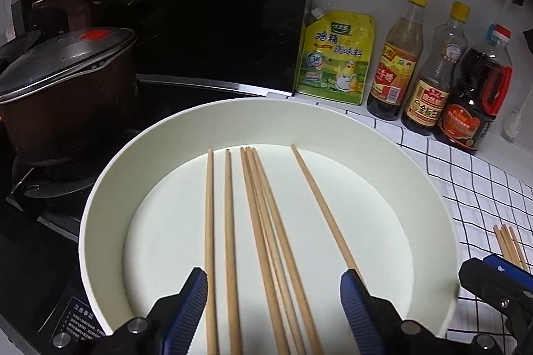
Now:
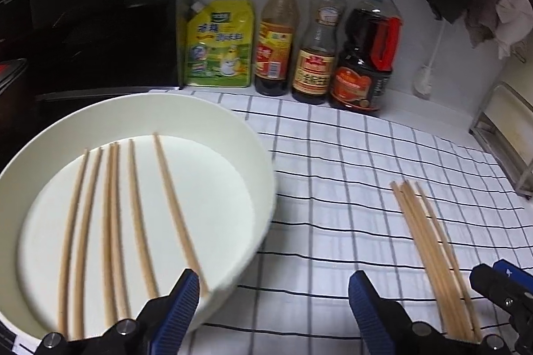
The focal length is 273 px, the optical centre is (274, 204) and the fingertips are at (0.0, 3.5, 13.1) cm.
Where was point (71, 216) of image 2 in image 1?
[210, 223]
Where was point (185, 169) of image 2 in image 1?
[336, 192]
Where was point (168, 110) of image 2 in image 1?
[312, 124]
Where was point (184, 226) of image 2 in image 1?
[351, 257]
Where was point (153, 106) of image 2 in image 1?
[295, 115]
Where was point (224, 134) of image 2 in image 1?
[380, 164]
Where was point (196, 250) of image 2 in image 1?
[365, 284]
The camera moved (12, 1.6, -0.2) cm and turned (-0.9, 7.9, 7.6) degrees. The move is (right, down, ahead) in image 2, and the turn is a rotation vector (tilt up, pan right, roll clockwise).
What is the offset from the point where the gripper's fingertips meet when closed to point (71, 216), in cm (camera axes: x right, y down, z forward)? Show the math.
Same point in image 1: (210, 223)
Lens distortion: too large to triangulate
Estimated depth ~ 21.8 cm
Right of the camera ~ -20.3 cm
Down from the camera ~ 1.3 cm
From the fingertips = (right, down, depth) - fingertips = (-20.3, 1.3, 21.8) - (0.0, 3.5, 13.1) = (-20.3, -2.2, 8.7) cm
Between the fingers? no
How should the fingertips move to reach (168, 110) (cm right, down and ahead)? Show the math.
Same point in image 1: (312, 124)
Lens distortion: too large to triangulate
Estimated depth ~ 29.9 cm
Right of the camera ~ -12.8 cm
Down from the camera ~ -11.3 cm
From the fingertips = (right, down, depth) - fingertips = (-12.8, -11.3, 29.9) - (0.0, 3.5, 13.1) = (-12.8, -14.8, 16.8) cm
Between the fingers? no
